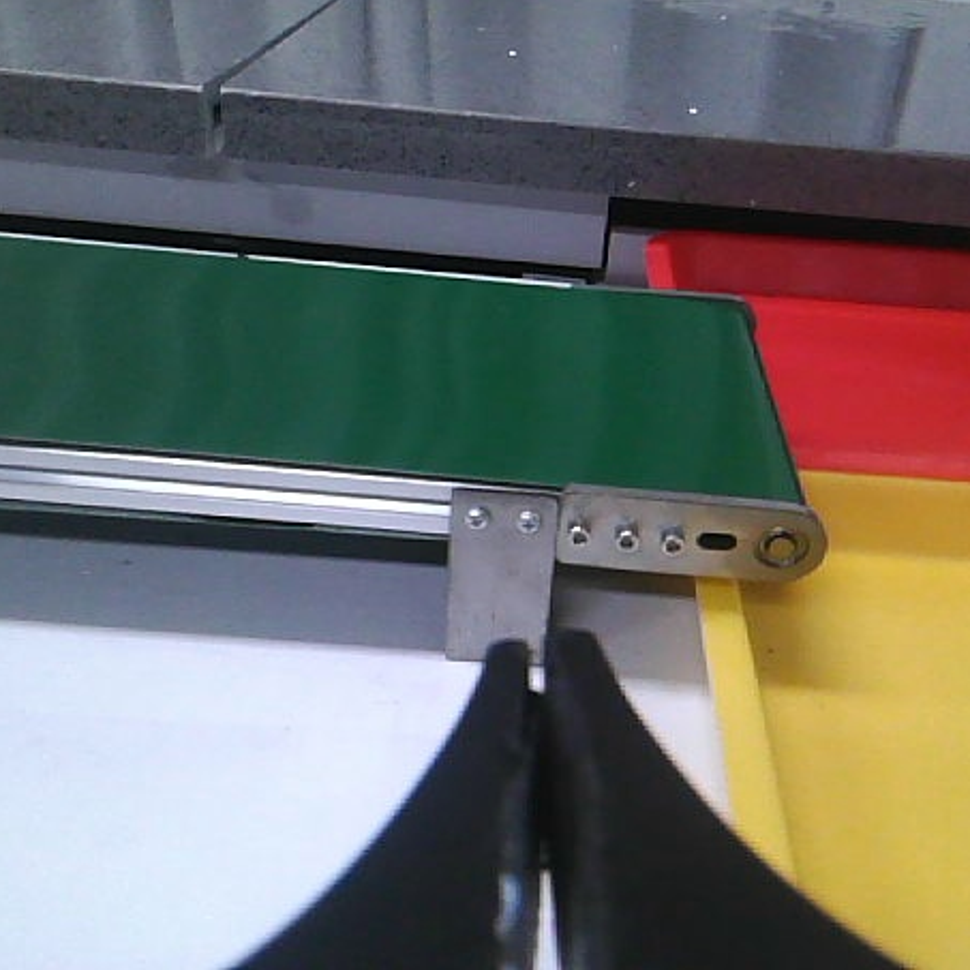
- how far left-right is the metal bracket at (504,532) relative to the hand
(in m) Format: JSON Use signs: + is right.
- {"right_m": -0.013}
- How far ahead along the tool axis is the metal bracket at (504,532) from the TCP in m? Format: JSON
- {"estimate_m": 0.194}
